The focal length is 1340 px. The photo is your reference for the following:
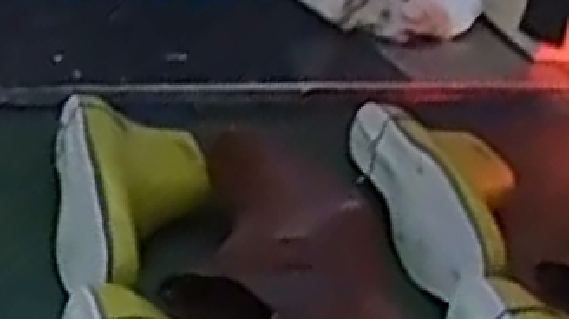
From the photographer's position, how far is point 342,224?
3.004 feet

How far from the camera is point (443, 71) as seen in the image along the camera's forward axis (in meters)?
1.361

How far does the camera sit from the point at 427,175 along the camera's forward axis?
1.039 meters

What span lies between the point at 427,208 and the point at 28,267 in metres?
0.305

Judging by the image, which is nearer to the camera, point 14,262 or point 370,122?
point 14,262

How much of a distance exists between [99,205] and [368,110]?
0.341m

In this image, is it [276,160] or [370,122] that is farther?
[370,122]

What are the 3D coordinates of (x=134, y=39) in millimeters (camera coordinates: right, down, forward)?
(-140, -113, 1249)

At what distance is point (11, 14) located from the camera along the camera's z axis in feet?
4.030

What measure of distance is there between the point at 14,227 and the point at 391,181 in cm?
31.1

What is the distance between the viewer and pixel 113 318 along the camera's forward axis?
2.600 feet

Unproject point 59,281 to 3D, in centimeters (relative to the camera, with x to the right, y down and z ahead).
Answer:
(-15.5, 8.5, 91.9)

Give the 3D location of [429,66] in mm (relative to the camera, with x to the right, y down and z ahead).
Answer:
(139, -90, 1327)

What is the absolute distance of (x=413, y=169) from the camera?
1.060 m

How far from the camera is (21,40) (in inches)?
48.16

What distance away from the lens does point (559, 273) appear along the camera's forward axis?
0.945 m

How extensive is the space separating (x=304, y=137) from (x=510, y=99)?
0.750 ft

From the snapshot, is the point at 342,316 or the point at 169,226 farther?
the point at 169,226

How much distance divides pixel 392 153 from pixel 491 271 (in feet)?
0.572

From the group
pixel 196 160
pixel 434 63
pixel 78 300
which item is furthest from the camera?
pixel 434 63

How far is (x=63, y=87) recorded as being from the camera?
1107 millimetres

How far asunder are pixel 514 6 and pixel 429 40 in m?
0.113

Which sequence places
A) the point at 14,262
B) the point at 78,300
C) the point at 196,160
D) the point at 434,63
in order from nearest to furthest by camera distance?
the point at 78,300 → the point at 14,262 → the point at 196,160 → the point at 434,63
